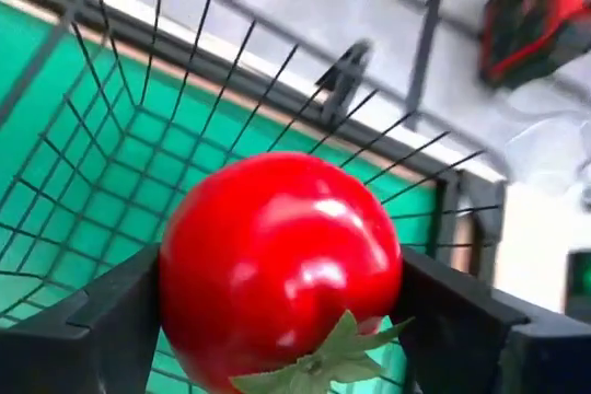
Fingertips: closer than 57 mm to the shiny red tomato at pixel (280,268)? yes
